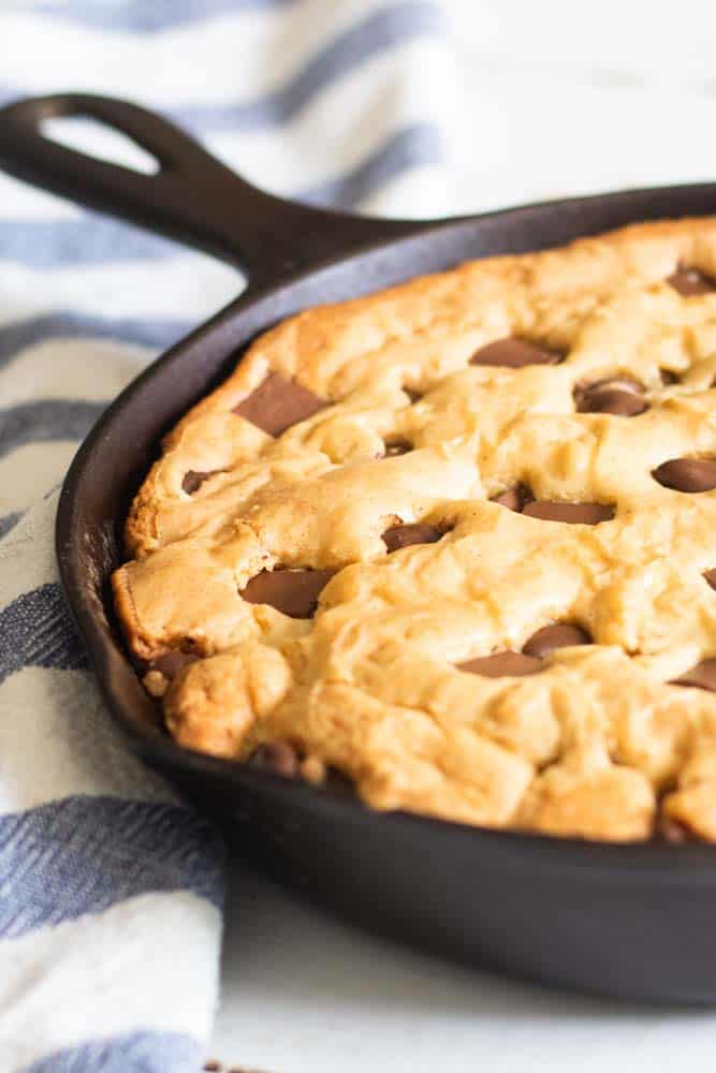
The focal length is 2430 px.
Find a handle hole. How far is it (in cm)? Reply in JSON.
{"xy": [99, 142], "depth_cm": 76.8}
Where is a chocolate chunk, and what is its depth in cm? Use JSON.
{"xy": [515, 354], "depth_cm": 56.5}
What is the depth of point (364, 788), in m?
0.444
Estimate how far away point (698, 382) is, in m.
0.544
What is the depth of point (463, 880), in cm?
42.8
